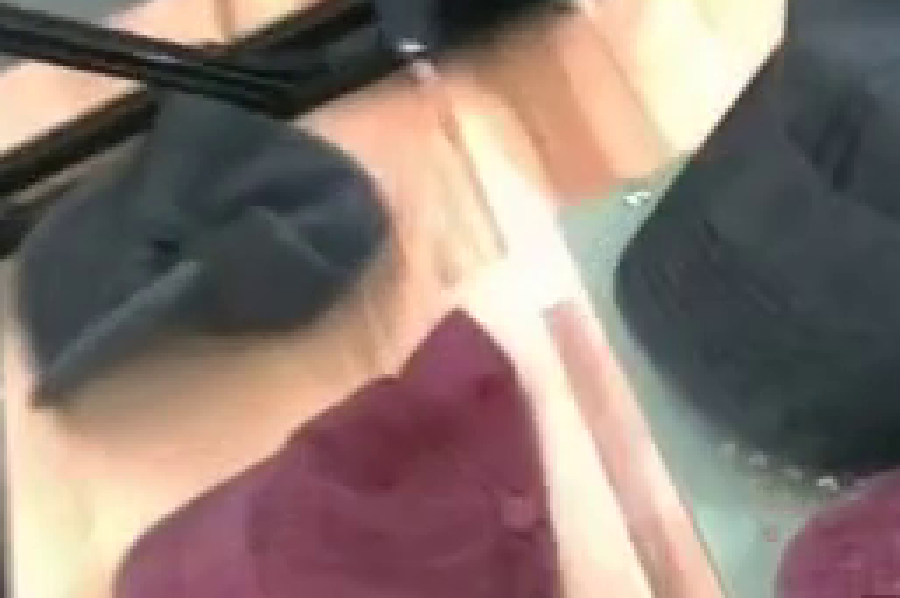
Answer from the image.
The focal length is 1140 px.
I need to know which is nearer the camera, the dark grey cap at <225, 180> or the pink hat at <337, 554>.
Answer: the pink hat
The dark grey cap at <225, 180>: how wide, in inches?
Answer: 8.5 inches
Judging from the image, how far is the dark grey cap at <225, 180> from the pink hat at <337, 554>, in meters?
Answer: 0.286 meters
